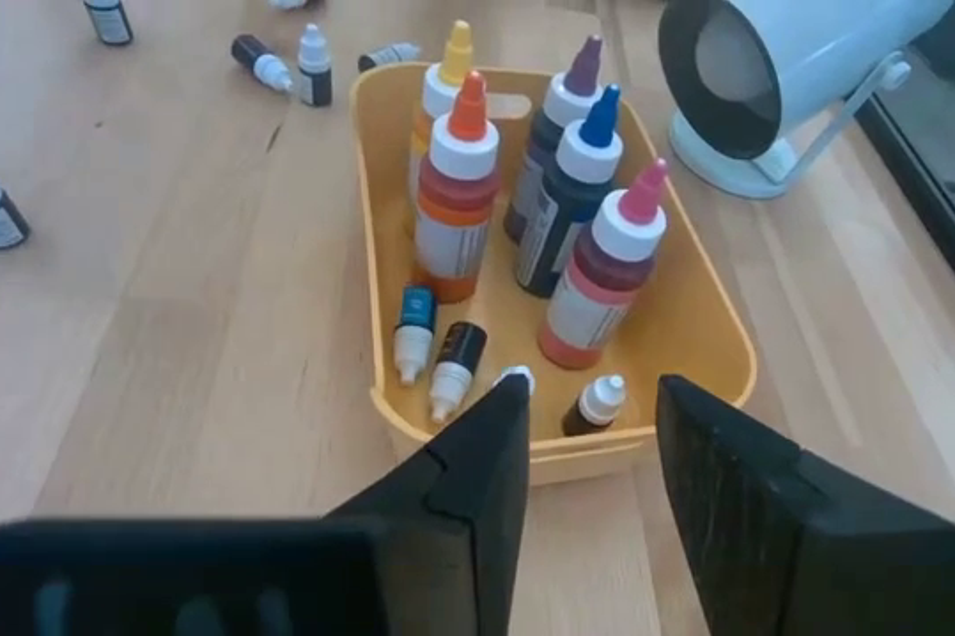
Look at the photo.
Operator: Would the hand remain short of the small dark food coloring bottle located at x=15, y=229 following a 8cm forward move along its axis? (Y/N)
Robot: Y
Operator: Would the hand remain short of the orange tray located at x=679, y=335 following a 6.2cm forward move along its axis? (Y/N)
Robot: Y
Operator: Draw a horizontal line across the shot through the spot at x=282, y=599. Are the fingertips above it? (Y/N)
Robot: Y.
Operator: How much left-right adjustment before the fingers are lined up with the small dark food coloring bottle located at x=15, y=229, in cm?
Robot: Close to 25.0cm left.
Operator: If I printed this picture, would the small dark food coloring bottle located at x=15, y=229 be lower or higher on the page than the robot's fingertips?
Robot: The small dark food coloring bottle located at x=15, y=229 is higher in the picture.
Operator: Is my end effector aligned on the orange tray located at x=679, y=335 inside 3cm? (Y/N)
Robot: N
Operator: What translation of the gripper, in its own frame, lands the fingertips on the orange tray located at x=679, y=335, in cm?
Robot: You'd move 5.3cm right, 4.5cm down and 15.1cm forward.
